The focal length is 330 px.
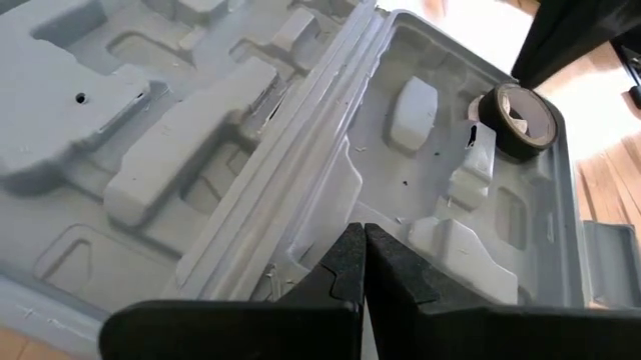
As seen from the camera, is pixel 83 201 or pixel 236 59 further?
pixel 236 59

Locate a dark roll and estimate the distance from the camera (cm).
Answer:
(516,117), 18.4 cm

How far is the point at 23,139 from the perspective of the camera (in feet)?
0.335

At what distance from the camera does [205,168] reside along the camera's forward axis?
12.5 cm

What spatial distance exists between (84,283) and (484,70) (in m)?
0.218

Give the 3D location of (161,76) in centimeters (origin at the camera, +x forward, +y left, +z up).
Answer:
(13.9, 7.0, 4.6)

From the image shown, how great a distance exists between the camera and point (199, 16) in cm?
15.8

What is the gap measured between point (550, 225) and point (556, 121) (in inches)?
2.64

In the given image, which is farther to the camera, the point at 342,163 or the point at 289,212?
the point at 342,163

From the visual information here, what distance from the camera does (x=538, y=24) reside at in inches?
5.80

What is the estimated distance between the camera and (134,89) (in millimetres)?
125

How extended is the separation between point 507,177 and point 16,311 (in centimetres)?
20.6

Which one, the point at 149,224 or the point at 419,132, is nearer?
the point at 149,224

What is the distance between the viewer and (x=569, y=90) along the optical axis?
0.881ft

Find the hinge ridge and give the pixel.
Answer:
(277, 165)

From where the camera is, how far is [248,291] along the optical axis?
0.303 feet

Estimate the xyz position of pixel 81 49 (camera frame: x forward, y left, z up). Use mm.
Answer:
(135, 101, 56)

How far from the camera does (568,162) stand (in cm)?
17.2
